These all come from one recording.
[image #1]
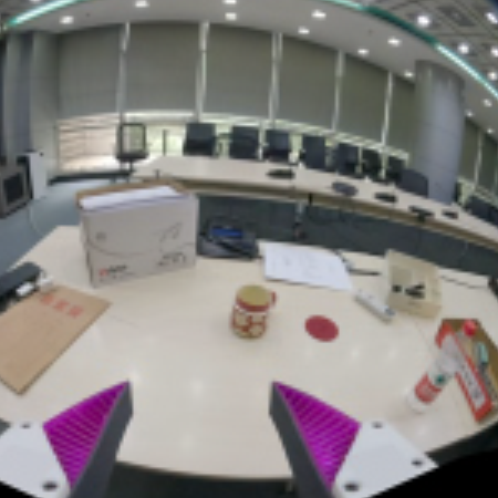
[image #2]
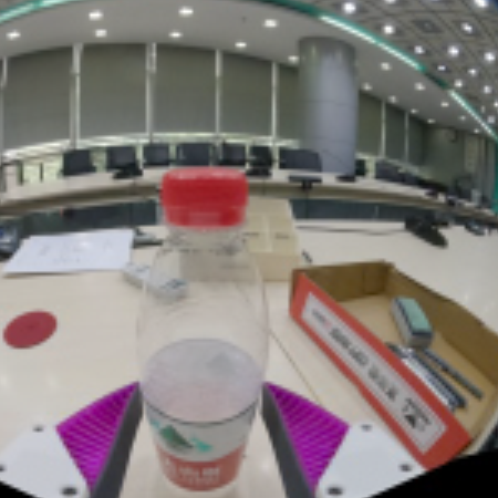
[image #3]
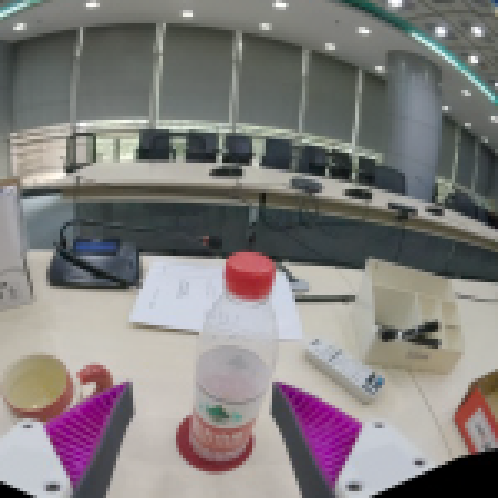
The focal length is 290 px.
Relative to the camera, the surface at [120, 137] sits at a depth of 433.9 centimeters.
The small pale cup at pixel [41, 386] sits 19.3 centimeters from the camera.
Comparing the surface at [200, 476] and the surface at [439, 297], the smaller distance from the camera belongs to the surface at [200, 476].
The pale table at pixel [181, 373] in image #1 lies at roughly 51.2 centimeters from the camera.
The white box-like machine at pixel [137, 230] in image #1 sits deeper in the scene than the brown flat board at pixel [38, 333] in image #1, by 19.9 centimeters.
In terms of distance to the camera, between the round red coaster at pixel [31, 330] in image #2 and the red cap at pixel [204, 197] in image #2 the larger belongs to the round red coaster.
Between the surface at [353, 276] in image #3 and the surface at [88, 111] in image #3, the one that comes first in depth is the surface at [353, 276] in image #3.
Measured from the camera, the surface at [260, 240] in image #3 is 208.5 centimeters away.
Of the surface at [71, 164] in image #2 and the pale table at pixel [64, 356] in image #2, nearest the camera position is the pale table at pixel [64, 356] in image #2.
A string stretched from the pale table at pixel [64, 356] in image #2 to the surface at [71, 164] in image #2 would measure 472.4 centimeters.
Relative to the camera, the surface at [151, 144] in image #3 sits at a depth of 422.1 centimeters.
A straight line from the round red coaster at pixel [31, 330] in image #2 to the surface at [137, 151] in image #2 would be 501.0 centimeters long.
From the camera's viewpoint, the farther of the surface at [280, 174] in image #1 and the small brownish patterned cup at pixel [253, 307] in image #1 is the surface at [280, 174] in image #1.
